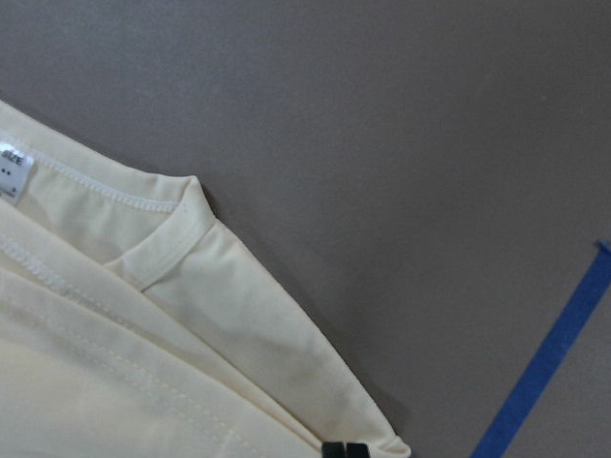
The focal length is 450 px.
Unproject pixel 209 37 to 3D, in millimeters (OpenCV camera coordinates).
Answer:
(-44, -88, 204)

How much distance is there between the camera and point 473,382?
0.18 meters

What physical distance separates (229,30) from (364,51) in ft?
0.20

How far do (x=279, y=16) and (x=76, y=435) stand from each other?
0.649 feet

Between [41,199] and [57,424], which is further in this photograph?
[41,199]

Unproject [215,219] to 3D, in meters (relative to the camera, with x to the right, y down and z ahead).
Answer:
(-0.039, -0.004, 0.193)

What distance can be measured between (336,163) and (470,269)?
7.3 cm

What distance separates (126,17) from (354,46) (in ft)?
0.35

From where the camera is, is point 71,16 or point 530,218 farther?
point 71,16

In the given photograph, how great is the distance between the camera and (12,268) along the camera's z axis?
195mm

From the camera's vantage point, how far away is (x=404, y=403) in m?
0.19

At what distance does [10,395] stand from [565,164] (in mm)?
250

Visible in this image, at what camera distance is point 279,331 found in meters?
0.19

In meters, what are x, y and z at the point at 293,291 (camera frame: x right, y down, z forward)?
(-0.005, 0.027, 0.194)

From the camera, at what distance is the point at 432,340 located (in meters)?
0.19

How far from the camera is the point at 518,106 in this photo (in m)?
0.19

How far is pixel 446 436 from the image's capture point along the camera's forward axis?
0.18 metres

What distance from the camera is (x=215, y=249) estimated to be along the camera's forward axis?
19.0 cm

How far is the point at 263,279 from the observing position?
0.619ft

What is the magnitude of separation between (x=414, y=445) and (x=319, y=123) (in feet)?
0.47

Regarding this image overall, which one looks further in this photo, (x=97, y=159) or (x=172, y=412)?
(x=97, y=159)
